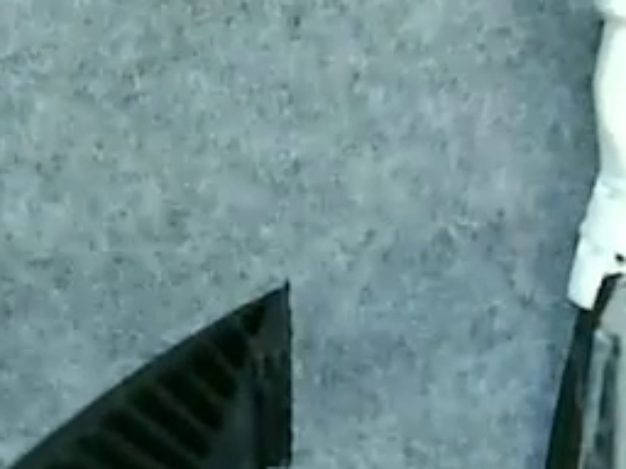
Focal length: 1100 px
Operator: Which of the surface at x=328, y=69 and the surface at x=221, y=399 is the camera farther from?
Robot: The surface at x=328, y=69
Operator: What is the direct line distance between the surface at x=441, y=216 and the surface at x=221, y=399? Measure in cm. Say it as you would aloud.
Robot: Four centimetres
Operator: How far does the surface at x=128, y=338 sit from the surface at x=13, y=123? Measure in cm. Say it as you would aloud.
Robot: Three centimetres
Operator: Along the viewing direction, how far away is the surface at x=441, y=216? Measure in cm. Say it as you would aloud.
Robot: Fourteen centimetres
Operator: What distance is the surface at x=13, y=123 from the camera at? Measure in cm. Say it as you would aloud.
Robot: Fifteen centimetres
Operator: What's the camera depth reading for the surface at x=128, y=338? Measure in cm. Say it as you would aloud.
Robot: Fifteen centimetres
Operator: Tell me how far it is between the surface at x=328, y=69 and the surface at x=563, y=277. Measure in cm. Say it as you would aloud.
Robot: Four centimetres
